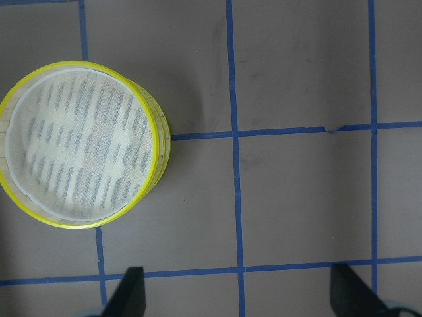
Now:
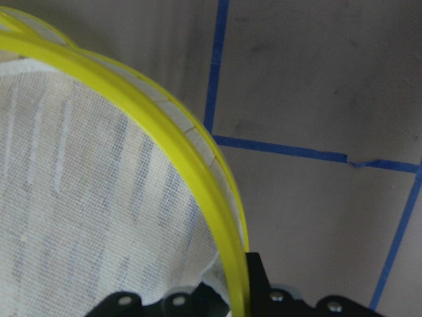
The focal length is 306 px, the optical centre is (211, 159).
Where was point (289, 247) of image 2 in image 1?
[304, 198]
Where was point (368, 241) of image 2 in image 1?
[355, 182]
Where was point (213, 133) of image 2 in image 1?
[239, 130]
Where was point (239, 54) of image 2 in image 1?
[244, 80]
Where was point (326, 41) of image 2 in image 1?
[293, 63]
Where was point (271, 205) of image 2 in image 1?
[285, 169]
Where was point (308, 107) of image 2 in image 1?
[292, 102]
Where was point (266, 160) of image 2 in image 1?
[275, 140]
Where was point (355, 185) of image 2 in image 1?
[334, 145]
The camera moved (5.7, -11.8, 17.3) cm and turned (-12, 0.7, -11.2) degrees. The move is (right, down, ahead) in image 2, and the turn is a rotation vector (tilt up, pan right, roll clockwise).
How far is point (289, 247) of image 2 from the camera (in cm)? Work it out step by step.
Match in image 1: (304, 198)
Lens distortion: small
Without the rotation = (304, 198) rotated by (12, -0.7, 11.2) degrees = (296, 151)
Parallax in y = 151 − 247 = -96 px
Pixels from centre = 151 − 159 = -8 px
Depth = (focal length × move down − pixels from centre × move ahead) ÷ parallax = (306 × (-11.8) − (-8) × 17.3) ÷ (-96) = (-3610.8 − (-138.4)) ÷ (-96) = -3472.4 ÷ (-96) = 36.2 cm
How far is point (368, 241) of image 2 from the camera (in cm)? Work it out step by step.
Match in image 1: (355, 182)
Lens distortion: small
Without the rotation = (355, 182) rotated by (12, -0.7, 11.2) degrees = (349, 145)
Parallax in y = 145 − 241 = -96 px
Pixels from centre = 145 − 159 = -14 px
Depth = (focal length × move down − pixels from centre × move ahead) ÷ parallax = (306 × (-11.8) − (-14) × 17.3) ÷ (-96) = (-3610.8 − (-242.2)) ÷ (-96) = -3368.6 ÷ (-96) = 35.1 cm
